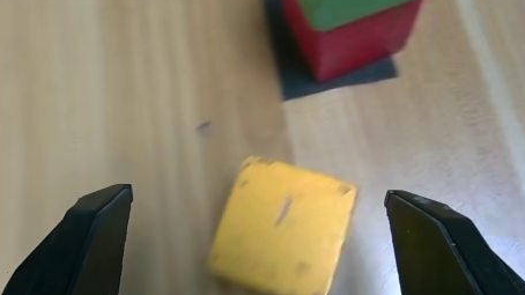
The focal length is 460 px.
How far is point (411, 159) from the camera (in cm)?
17.3
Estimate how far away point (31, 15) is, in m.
0.227
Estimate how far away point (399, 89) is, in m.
0.182
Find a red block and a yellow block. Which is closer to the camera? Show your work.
Red block: pixel (352, 46), depth ≈ 16.9 cm
Yellow block: pixel (282, 229), depth ≈ 13.6 cm
Comparison: 13.6 < 16.9
Closer: yellow block
